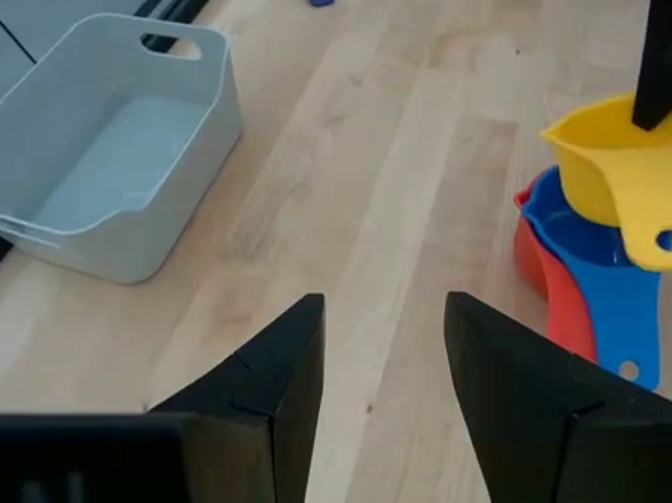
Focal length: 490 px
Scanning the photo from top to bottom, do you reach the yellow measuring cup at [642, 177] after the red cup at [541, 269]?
No

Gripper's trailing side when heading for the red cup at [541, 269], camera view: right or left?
Left

